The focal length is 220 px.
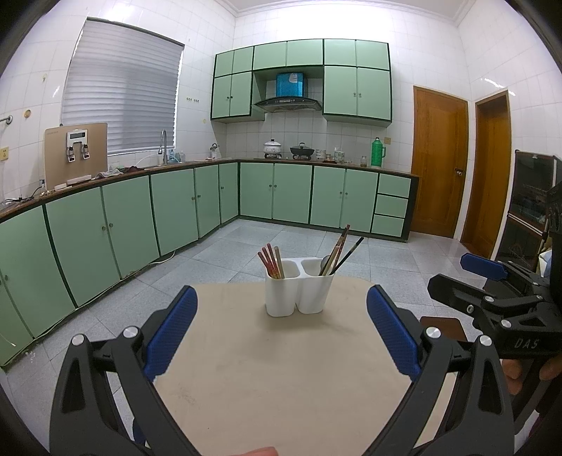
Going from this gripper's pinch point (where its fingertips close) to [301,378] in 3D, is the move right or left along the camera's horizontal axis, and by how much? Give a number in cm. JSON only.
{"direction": "right", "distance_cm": 3.4}

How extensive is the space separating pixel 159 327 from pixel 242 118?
307.8 centimetres

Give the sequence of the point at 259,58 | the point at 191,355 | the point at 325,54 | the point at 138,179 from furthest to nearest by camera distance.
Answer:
the point at 259,58, the point at 325,54, the point at 138,179, the point at 191,355

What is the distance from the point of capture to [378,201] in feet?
7.195

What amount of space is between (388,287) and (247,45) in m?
3.506

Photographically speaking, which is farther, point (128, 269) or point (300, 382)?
point (128, 269)

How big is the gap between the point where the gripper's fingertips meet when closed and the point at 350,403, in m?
0.311

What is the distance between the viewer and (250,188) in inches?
105.12

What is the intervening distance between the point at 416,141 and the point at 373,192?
3.507ft

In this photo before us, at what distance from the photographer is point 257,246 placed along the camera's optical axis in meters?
2.047

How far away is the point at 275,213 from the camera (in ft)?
8.789

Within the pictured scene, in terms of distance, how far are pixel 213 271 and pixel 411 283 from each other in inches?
61.86

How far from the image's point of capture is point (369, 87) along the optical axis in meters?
1.881

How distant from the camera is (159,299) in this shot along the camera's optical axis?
3.932 feet

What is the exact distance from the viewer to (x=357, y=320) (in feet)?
1.536

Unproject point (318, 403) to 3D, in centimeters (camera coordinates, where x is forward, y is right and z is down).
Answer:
(26.8, 6.0, 28.8)

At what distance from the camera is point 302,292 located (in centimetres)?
46.8

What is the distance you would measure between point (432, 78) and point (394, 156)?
4.566 feet

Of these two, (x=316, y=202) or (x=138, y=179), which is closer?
(x=138, y=179)

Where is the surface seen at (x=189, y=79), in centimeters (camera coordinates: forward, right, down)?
(203.2, -116.6, -189.4)

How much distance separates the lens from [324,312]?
500mm

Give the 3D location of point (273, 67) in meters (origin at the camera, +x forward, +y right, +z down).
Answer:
(2.126, -0.113, -2.028)

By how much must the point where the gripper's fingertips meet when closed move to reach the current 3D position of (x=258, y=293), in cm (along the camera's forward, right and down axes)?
(43.3, -6.4, 13.6)

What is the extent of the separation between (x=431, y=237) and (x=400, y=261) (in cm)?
111.1

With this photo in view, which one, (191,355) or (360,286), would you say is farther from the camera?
(360,286)

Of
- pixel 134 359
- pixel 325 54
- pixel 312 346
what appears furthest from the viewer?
pixel 325 54

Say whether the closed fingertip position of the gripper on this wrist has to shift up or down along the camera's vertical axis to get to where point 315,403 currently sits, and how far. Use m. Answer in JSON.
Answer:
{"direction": "down", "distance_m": 0.253}
